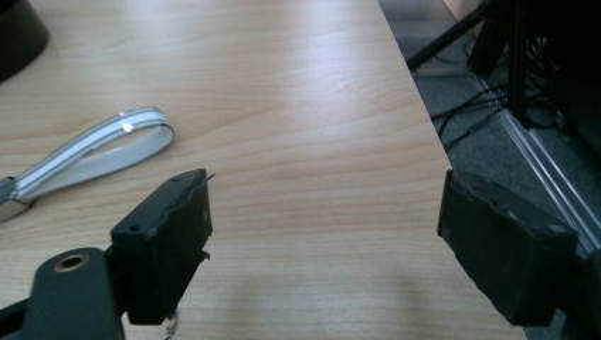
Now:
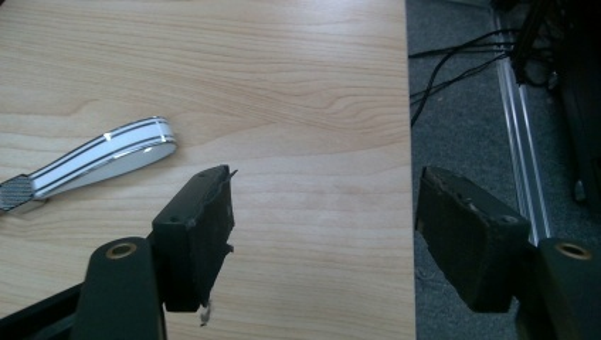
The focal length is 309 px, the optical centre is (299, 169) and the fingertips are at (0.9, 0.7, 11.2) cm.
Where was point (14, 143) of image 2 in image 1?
[10, 162]
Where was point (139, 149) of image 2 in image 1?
[129, 140]
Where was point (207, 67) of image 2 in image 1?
[205, 79]
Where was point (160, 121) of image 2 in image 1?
[152, 110]
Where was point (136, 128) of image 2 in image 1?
[126, 117]
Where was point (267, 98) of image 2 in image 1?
[264, 92]
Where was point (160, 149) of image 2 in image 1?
[155, 142]
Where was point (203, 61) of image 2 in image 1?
[201, 76]
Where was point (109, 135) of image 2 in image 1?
[96, 127]
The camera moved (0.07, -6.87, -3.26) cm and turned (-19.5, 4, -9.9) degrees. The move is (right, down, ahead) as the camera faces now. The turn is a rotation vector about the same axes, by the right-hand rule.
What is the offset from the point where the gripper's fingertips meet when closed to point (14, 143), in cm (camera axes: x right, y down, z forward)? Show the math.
Same point in image 1: (10, 162)
Lens distortion: small
Without the rotation = (10, 162) rotated by (19.5, -4, 9.9) degrees = (-51, -16)
Disparity in y = -16 − 143 = -159 px
Pixels from centre = -16 − 169 = -185 px
Depth = (focal length × move down − pixels from centre × move ahead) / disparity = (309 × (-6.87) − (-185) × (-3.26)) / (-159) = (-2122.83 − 603.1) / (-159) = -2725.93 / (-159) = 17.1 cm
Right of the camera ≈ -16.0 cm
Down from the camera ≈ -1.5 cm
From the fingertips = (right, down, depth) − fingertips = (-16.0, -1.5, 17.1) − (0.9, 0.7, 11.2) = (-16.9, -2.2, 5.9) cm
Between the fingers? no
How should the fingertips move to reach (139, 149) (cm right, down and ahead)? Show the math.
Same point in image 1: (129, 140)
Lens distortion: small
Without the rotation = (129, 140) rotated by (19.5, -4, 9.9) degrees = (96, -15)
Disparity in y = -15 − 149 = -164 px
Pixels from centre = -15 − 169 = -184 px
Depth = (focal length × move down − pixels from centre × move ahead) / disparity = (309 × (-6.87) − (-184) × (-3.26)) / (-164) = (-2122.83 − 599.84) / (-164) = -2722.67 / (-164) = 16.6 cm
Right of the camera = (x − centre x) × depth / focal length = (139 − 299) × 16.6 / 309 = -8.6 cm
Down from the camera = (y − centre y) × depth / focal length = (149 − 169) × 16.6 / 309 = -1.1 cm
From the fingertips = (right, down, depth) − fingertips = (-8.6, -1.1, 16.6) − (0.9, 0.7, 11.2) = (-9.5, -1.8, 5.4) cm
Between the fingers? no
